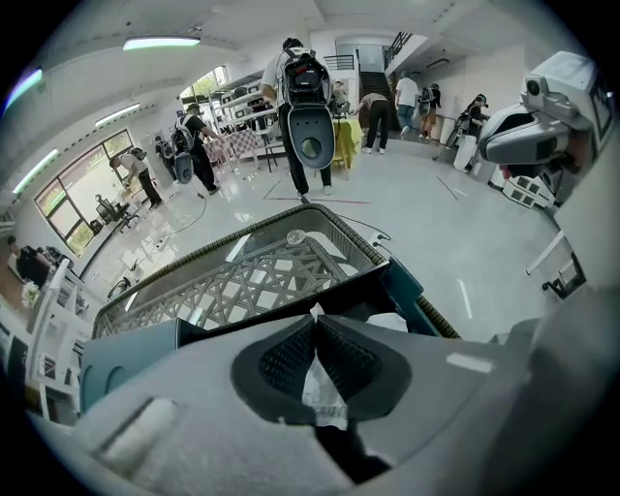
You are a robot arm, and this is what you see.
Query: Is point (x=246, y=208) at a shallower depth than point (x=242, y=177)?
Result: Yep
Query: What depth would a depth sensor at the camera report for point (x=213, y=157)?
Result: 2.07 metres
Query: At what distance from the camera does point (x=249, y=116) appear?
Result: 2.28 metres
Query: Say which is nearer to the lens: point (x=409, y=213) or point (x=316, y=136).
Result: Point (x=316, y=136)
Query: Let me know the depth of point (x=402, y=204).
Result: 1.36 metres
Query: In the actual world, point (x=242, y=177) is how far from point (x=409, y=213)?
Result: 2.59 metres
